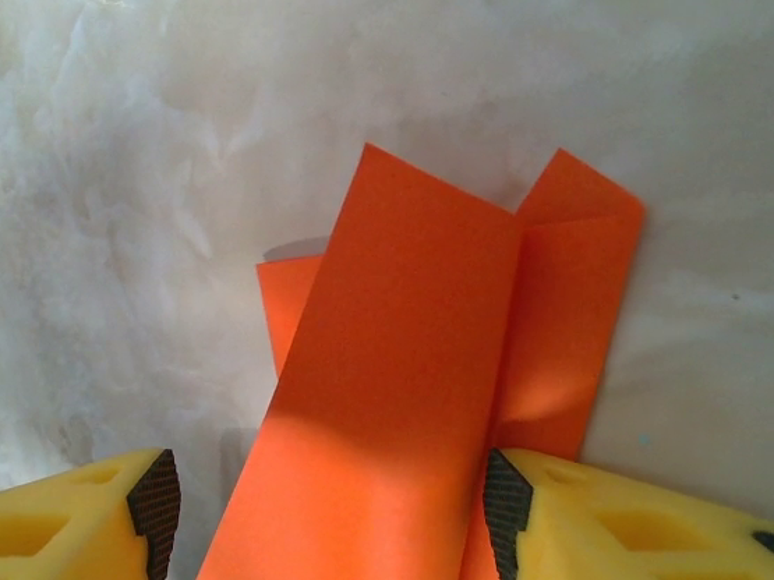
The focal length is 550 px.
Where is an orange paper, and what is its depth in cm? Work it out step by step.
Location: (352, 498)
Edge pixels: (283, 370), (482, 448)
Size in pixels = √((482 - 283)² + (448 - 370)²) = 214 px
Actual size ≈ 3.5 cm
Distance from the camera = focal length · actual size / size in pixels = 550 · 3.5 / 214 = 9.0 cm
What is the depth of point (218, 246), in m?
0.141
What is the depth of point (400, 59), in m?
0.095
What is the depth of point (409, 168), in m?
0.084
